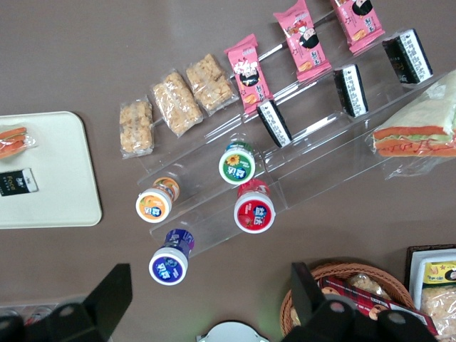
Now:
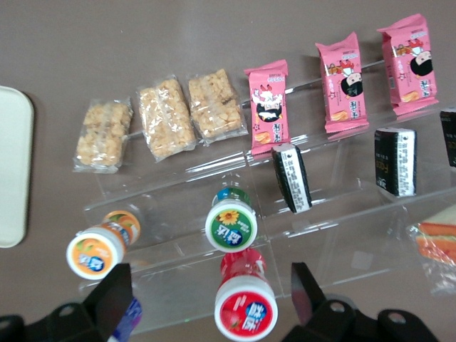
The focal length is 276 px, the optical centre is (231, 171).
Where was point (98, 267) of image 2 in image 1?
[158, 213]
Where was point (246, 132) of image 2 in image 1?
[237, 98]
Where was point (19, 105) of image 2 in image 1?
[72, 122]
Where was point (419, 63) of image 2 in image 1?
[359, 5]
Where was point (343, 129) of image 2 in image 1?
[311, 75]
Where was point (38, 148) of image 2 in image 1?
[93, 150]
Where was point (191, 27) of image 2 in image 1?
[176, 27]
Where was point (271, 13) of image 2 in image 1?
out of view
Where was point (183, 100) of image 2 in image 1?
[185, 86]
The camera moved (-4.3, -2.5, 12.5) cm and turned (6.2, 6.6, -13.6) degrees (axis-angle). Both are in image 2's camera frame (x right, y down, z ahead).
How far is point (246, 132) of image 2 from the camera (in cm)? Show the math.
Match in image 1: (237, 98)
Lens distortion: small
With the camera's turn undone = (237, 98) rotated by (-6.2, -6.6, 13.6) degrees = (219, 129)
Disparity in x = 219 - 246 = -27 px
Pixels from centre = 219 - 231 = -12 px
Depth = (focal length * move right - pixels from centre * move ahead) / disparity = (276 * (-4.3) - (-12) * 12.5) / (-27) = (-1186.8 - (-150)) / (-27) = -1036.8 / (-27) = 38.4 cm
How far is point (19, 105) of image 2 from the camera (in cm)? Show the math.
Match in image 1: (72, 122)
Lens distortion: small
With the camera's turn undone = (72, 122) rotated by (-6.2, -6.6, 13.6) degrees = (45, 108)
Disparity in x = 45 - 19 = 26 px
Pixels from centre = 45 - 231 = -186 px
Depth = (focal length * move right - pixels from centre * move ahead) / disparity = (276 * (-4.3) - (-186) * 12.5) / 26 = (-1186.8 - (-2325)) / 26 = 1138.2 / 26 = 43.8 cm
